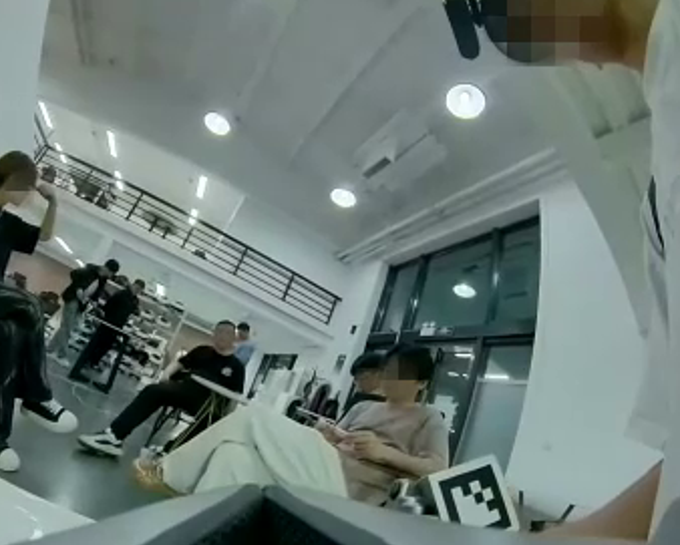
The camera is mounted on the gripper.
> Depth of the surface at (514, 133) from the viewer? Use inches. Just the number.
176
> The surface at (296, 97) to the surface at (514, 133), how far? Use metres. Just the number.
3.56
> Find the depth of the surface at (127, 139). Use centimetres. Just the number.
616
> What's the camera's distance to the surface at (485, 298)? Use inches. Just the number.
182
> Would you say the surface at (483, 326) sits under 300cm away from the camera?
No
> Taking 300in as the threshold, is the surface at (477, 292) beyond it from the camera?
No
